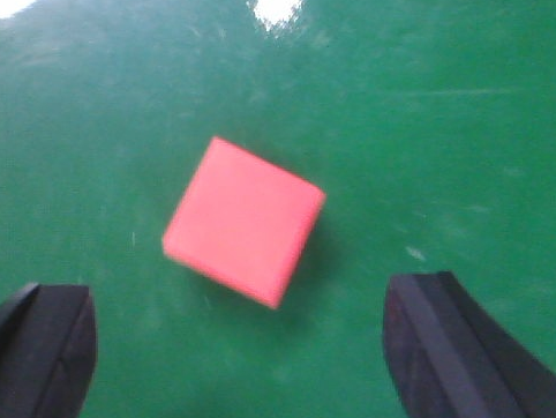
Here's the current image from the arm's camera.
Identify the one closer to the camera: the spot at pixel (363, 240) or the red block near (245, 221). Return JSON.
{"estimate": "red block near (245, 221)"}
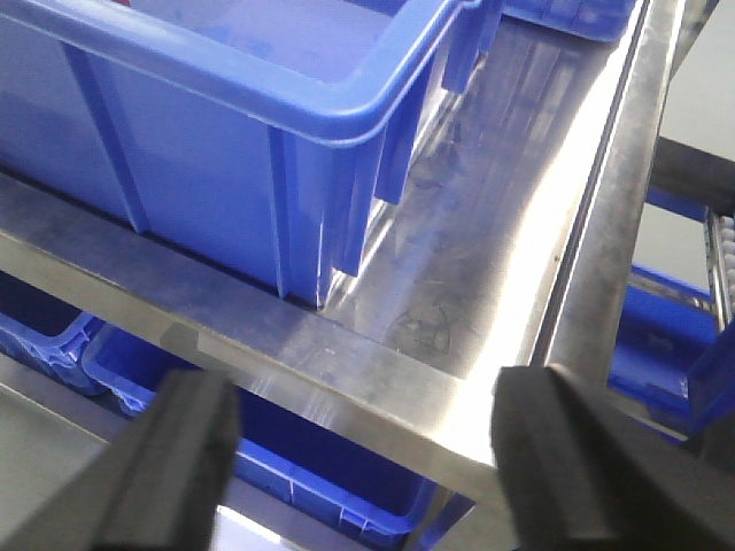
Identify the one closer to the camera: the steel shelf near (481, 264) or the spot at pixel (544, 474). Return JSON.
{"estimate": "spot at pixel (544, 474)"}
